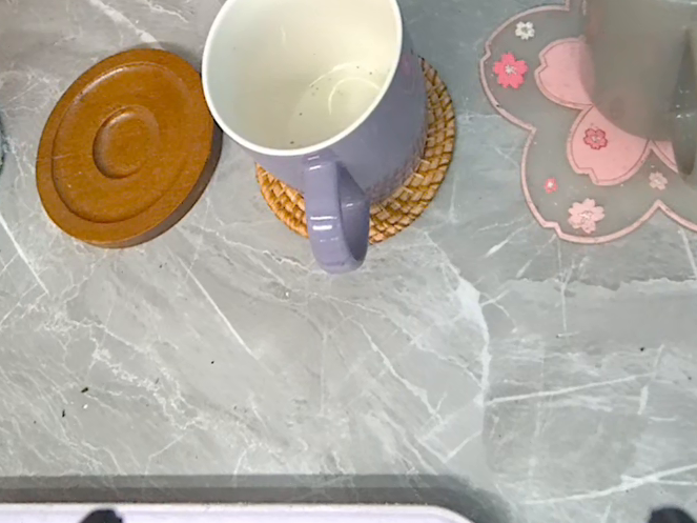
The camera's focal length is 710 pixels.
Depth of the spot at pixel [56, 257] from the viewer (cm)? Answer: 40.5 cm.
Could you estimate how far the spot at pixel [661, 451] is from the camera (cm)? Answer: 29.7 cm.
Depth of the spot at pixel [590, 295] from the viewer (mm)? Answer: 317 mm.
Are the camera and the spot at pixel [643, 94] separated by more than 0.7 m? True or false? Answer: False.
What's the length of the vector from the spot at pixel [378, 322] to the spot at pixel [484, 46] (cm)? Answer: 14.3 cm.
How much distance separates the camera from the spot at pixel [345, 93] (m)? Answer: 0.360 m.
